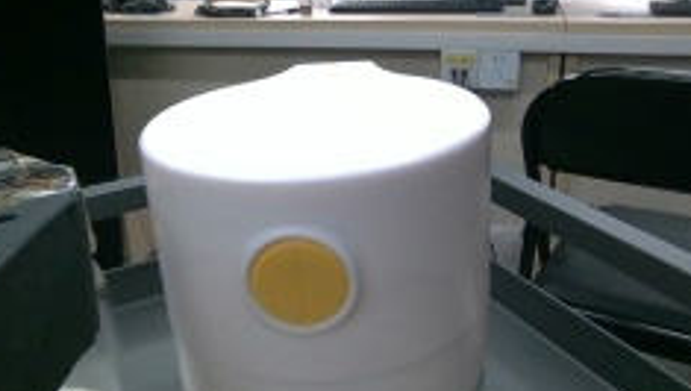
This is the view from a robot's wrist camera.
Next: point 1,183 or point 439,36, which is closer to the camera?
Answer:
point 1,183
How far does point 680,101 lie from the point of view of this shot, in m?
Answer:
0.76
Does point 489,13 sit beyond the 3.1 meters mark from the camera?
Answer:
No
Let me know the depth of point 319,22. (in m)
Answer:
1.49
